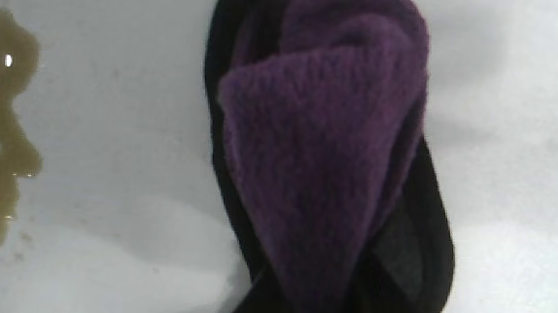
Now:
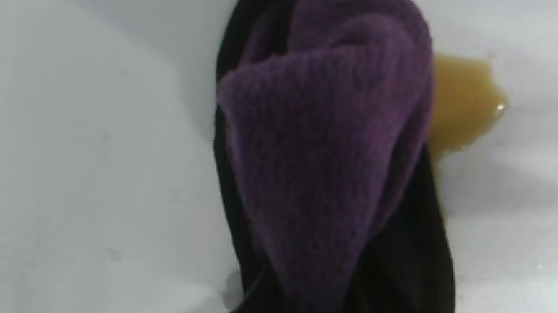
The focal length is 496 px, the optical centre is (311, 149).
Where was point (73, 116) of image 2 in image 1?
out of view
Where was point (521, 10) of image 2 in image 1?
out of view
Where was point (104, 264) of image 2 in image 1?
out of view
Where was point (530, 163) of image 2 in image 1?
[83, 95]
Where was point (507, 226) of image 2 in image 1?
[89, 154]
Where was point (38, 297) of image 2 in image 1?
out of view
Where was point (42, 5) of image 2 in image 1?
out of view
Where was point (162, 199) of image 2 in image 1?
out of view
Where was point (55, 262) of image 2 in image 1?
out of view
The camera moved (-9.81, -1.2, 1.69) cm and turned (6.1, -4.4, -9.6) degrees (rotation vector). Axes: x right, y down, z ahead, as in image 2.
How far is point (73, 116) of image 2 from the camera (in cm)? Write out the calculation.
Match in image 1: out of view, so can't triangulate
Depth by eye: about 14.2 cm
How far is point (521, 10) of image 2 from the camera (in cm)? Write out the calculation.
Match in image 1: out of view, so can't triangulate
Depth by eye: about 11.0 cm
